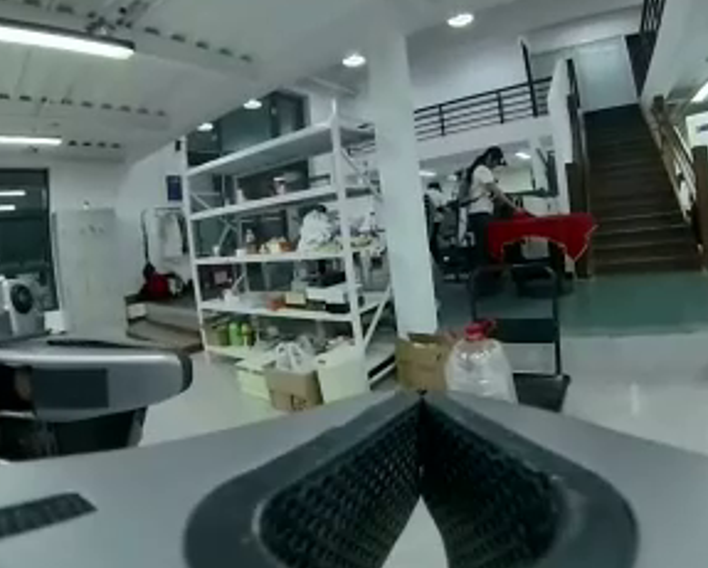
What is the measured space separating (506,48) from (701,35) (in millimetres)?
5001

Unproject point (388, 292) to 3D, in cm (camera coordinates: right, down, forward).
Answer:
(24.7, 6.7, 273.4)

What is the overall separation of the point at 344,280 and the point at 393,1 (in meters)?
2.11

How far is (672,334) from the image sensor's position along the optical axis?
173.2 centimetres

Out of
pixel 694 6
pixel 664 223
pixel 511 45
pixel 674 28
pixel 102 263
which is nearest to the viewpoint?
pixel 694 6

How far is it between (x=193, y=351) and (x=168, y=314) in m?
1.44

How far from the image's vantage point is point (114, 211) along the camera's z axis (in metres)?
5.37

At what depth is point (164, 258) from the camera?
6223 millimetres

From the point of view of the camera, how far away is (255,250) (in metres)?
3.00

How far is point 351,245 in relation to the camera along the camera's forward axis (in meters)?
2.36

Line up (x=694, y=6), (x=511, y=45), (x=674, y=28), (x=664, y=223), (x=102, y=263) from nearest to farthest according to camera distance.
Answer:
(x=694, y=6) → (x=674, y=28) → (x=664, y=223) → (x=102, y=263) → (x=511, y=45)

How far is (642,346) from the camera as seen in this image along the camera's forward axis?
6.061ft

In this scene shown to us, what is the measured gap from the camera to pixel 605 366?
2013 millimetres

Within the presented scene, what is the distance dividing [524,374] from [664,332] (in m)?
0.92

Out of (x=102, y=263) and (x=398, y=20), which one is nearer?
(x=398, y=20)

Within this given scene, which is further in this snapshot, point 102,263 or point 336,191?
point 102,263

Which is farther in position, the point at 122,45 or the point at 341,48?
the point at 341,48

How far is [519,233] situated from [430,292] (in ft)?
3.27

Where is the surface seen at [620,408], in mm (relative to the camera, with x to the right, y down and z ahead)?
(1376, 730, 1680)

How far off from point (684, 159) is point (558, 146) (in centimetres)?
162.2

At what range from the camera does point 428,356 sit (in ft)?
7.76

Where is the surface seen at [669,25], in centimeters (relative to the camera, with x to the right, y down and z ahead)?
(311.8, -252.8, 232.4)

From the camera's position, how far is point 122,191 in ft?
18.08
